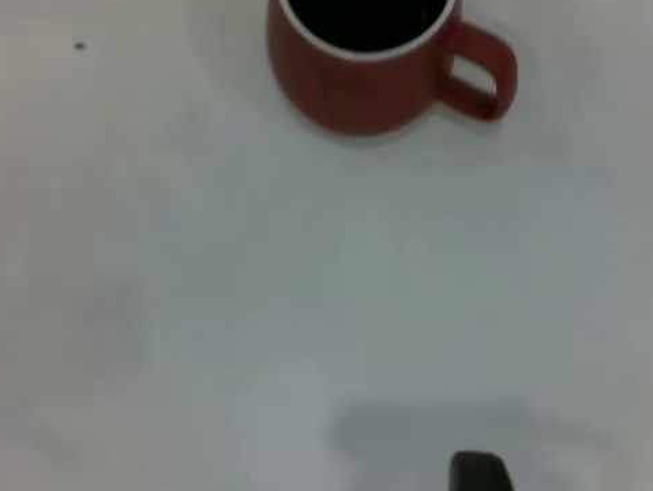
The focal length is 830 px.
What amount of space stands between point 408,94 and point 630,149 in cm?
13.4

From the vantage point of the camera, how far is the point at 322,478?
403 mm

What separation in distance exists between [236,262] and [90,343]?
8.2 centimetres

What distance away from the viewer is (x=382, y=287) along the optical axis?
1.398ft

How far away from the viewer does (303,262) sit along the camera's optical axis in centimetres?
42.8

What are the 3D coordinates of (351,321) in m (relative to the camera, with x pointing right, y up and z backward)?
(0.013, -0.039, -0.422)

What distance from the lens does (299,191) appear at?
0.437 metres

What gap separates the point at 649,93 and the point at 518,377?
17.3 centimetres

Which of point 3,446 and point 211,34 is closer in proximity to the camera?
point 3,446

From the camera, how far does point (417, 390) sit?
414 mm

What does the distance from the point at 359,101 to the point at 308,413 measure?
6.09 inches

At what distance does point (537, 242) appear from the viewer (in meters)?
0.434

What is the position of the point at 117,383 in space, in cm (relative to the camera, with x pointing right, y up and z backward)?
(-10.3, -6.8, -41.1)

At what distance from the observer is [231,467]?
40.3cm

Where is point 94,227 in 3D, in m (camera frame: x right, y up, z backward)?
(-0.118, 0.009, -0.430)

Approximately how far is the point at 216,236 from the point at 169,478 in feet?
0.402

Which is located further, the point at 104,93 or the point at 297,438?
the point at 104,93

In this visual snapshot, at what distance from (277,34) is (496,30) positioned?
131 millimetres

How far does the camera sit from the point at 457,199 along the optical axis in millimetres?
438

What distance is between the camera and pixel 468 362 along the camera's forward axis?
418mm

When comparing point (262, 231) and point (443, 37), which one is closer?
point (443, 37)
